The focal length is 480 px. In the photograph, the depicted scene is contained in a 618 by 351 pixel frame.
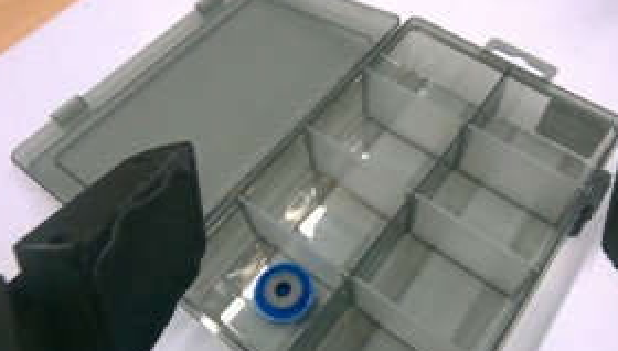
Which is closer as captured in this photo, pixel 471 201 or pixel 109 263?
pixel 109 263

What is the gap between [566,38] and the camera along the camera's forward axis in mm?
310

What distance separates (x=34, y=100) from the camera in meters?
0.328

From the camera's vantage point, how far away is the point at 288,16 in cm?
33.5

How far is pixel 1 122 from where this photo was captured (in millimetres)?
321

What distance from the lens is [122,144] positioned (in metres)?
0.296

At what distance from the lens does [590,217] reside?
217 millimetres

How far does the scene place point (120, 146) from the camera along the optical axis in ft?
0.970

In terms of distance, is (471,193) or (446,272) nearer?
(446,272)

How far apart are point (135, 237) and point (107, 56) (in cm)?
30.1

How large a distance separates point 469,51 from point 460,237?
11.0cm

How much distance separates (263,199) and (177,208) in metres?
0.176

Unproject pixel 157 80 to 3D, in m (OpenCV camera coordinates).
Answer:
(-0.094, -0.060, 0.321)

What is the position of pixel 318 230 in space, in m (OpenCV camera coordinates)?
(0.006, 0.030, 0.257)

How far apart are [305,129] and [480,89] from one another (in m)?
0.110

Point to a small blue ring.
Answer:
(283, 294)

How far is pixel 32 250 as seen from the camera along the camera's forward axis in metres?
0.066
